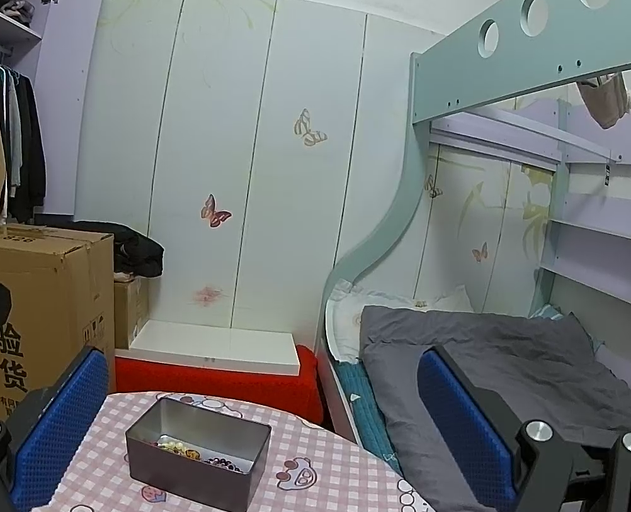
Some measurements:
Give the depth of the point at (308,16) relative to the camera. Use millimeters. 1421 mm
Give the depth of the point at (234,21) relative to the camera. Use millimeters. 1378 mm
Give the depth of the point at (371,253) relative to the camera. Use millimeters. 1636 mm
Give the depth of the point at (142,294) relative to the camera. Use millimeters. 1438 mm
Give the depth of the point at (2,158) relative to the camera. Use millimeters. 966 mm
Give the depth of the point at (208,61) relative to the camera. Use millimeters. 1397 mm
